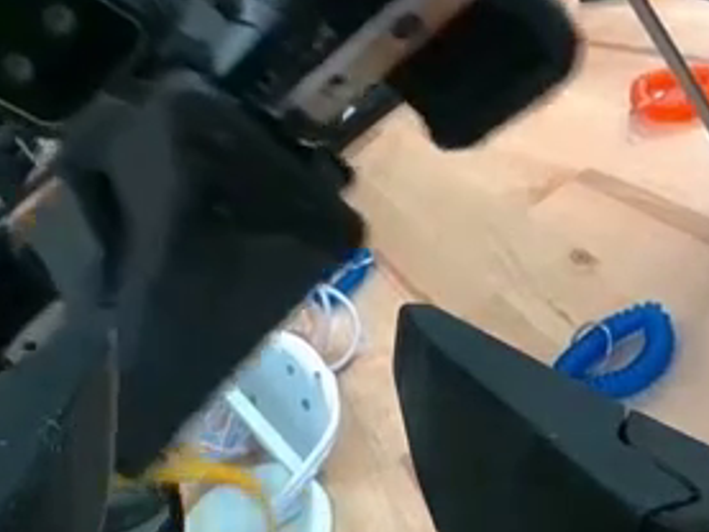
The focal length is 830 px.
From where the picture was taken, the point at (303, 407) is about 422 millimetres away.
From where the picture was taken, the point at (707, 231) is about 396 millimetres away.
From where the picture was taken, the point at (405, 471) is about 388 millimetres away.
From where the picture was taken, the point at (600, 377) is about 360 millimetres away.
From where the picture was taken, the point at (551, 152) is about 536 millimetres away.
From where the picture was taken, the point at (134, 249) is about 171 millimetres away.
